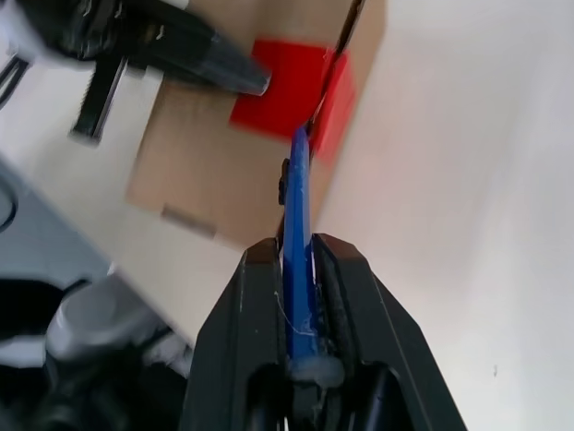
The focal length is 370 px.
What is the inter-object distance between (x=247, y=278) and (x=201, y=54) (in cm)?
12.0

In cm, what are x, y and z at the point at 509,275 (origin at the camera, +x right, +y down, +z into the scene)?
(11.6, 3.1, 19.0)

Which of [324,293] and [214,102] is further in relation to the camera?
[214,102]

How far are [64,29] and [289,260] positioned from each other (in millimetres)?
140

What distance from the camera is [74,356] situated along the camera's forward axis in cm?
36.1

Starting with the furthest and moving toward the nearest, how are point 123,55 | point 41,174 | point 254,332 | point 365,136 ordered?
point 41,174 > point 365,136 > point 123,55 > point 254,332

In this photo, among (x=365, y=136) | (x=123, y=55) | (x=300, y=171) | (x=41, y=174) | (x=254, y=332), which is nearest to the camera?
(x=254, y=332)

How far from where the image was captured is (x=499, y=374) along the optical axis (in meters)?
0.19

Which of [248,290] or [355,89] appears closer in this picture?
[248,290]

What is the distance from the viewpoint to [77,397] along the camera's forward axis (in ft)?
1.05

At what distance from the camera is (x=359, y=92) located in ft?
0.70

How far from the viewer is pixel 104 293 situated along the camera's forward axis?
0.41 m

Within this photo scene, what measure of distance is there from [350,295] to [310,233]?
0.03 m

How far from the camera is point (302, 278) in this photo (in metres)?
0.08

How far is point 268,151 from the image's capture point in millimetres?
167

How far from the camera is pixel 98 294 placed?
40.8cm

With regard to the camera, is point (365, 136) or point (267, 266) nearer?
point (267, 266)

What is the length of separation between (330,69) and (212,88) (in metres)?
0.06

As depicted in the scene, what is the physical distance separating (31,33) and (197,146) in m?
0.08

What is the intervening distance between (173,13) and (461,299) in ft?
0.65

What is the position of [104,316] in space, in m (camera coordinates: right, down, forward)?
(-0.199, 0.110, 0.391)

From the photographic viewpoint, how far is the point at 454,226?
0.657 ft

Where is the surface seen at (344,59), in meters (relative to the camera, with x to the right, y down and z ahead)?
(0.025, -0.069, 0.161)
